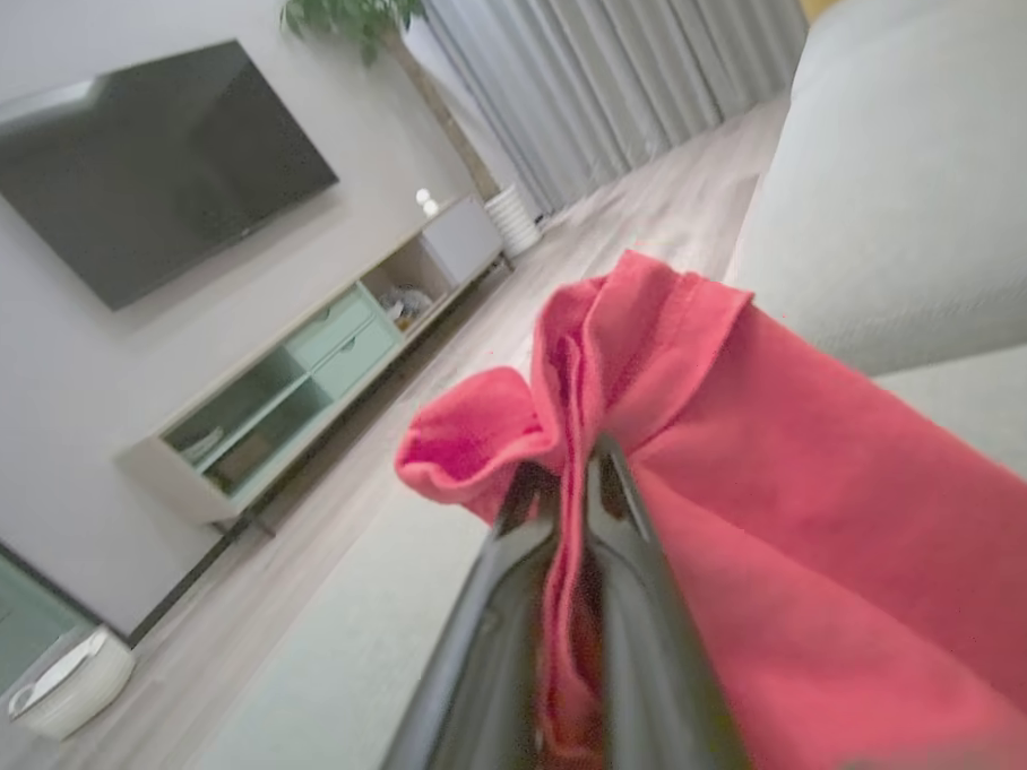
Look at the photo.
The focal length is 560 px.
### If you ran np.fliplr on the photo, which side would the low cabinet at pixel (316, 375) appear on, right or left?
A. right
B. left
A. right

### If I push the low cabinet at pixel (316, 375) from its right side, will it move away from the centre or toward the centre of the photo?
A. toward the centre
B. away from the centre
B. away from the centre

